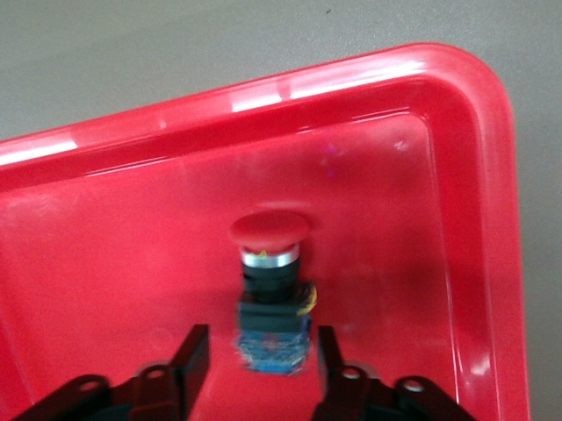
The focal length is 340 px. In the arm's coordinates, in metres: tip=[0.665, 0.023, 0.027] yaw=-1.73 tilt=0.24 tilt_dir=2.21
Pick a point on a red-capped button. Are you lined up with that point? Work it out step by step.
Red-capped button: at (272, 231)
Going straight down, the gripper lands at: (265, 333)
Gap right in the picture: about 0.003 m
Gap up in the picture: about 0.051 m
Picture right, in the arm's axes = (cos(yaw), sin(yaw)) = (cos(-1.73), sin(-1.73)) = (-0.159, -0.987)
Picture up, in the arm's axes = (-sin(yaw), cos(yaw)) = (0.987, -0.159)
Move = gap right * picture right + gap up * picture up = 0.003 * (-0.159, -0.987) + 0.051 * (0.987, -0.159) = (0.050, -0.011) m
Goal = tip + move = (0.665, 0.023) + (0.050, -0.011) = (0.715, 0.012) m
Length of the move = sqrt(0.050^2 + (-0.011)^2) = 0.051 m
Lined up (within 0.02 m)? 0.051 >= 0.02, so no
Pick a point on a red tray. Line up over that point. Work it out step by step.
Red tray: at (387, 146)
Going straight down, the gripper lands at: (265, 333)
Gap right in the picture: about 0.057 m
Gap up in the picture: about 0.090 m
Picture right, in the arm's axes = (cos(yaw), sin(yaw)) = (cos(-1.73), sin(-1.73)) = (-0.159, -0.987)
Picture up, in the arm's axes = (-sin(yaw), cos(yaw)) = (0.987, -0.159)
Move = gap right * picture right + gap up * picture up = 0.057 * (-0.159, -0.987) + 0.090 * (0.987, -0.159) = (0.080, -0.071) m
Goal = tip + move = (0.665, 0.023) + (0.080, -0.071) = (0.745, -0.048) m
Length of the move = sqrt(0.080^2 + (-0.071)^2) = 0.107 m
Lined up already (within 0.02 m)? 0.107 >= 0.02, so no
